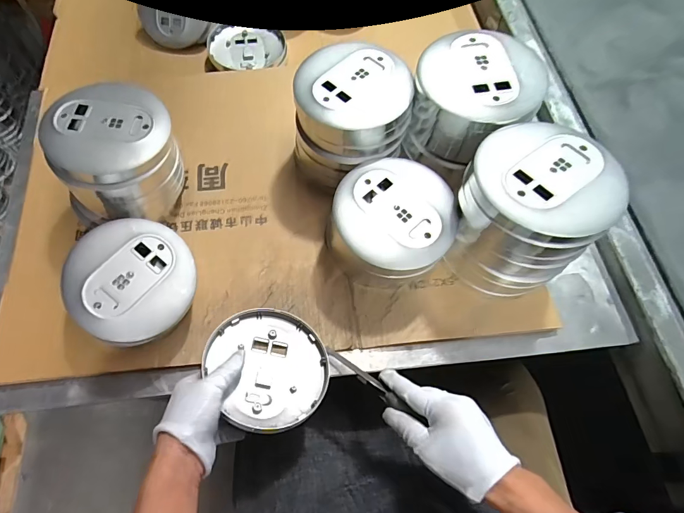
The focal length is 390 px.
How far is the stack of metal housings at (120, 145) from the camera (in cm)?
47.2
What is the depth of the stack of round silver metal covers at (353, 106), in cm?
48.9
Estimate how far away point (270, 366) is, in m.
0.412
